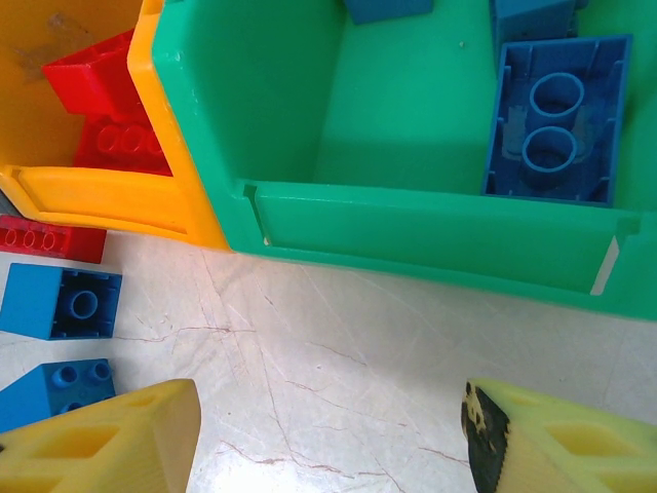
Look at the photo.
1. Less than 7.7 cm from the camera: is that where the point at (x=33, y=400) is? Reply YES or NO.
NO.
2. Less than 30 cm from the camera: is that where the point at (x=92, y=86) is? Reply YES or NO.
YES.
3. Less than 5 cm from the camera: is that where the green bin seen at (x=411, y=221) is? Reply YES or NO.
NO.
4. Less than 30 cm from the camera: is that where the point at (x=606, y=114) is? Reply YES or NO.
YES.
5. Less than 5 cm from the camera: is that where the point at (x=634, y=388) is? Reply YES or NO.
NO.
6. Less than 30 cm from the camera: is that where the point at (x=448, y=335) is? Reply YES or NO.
YES.
